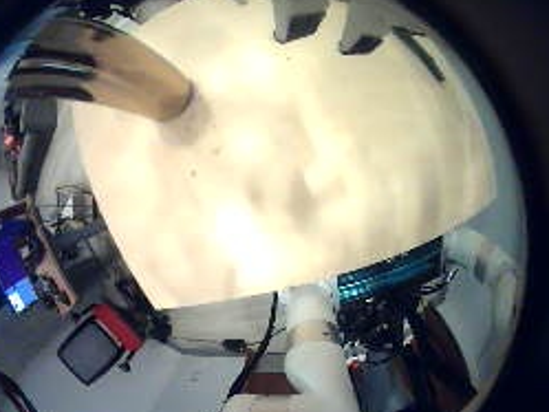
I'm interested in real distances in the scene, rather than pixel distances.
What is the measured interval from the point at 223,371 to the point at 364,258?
1674 millimetres

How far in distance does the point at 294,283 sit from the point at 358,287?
177 millimetres

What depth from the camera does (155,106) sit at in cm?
19.2

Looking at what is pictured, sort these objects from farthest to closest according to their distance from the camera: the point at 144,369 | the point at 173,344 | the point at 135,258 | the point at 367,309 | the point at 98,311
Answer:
the point at 173,344
the point at 144,369
the point at 98,311
the point at 367,309
the point at 135,258

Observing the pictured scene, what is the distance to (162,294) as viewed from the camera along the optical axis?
1.046ft

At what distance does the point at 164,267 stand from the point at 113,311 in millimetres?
1114

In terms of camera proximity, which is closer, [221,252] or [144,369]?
[221,252]

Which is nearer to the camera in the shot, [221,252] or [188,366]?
[221,252]

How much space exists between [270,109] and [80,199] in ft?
6.32

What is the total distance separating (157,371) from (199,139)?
199.8 cm

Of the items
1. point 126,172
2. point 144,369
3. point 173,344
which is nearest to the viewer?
point 126,172

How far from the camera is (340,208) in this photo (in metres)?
0.28

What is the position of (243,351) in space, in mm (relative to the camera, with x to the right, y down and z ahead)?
(-208, 1381, 1175)

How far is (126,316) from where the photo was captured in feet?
2.46

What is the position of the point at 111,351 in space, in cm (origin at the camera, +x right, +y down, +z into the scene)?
(-128.4, 117.2, 53.9)

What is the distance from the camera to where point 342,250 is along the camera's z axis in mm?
297

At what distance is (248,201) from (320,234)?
138 mm

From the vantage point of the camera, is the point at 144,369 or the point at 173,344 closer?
the point at 144,369

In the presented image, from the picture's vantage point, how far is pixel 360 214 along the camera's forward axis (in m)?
0.29

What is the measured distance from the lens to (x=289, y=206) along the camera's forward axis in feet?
0.94

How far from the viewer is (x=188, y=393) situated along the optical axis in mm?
665

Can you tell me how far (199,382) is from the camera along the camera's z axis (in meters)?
0.81

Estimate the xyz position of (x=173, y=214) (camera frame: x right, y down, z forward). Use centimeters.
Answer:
(-19.7, 1.0, 28.5)
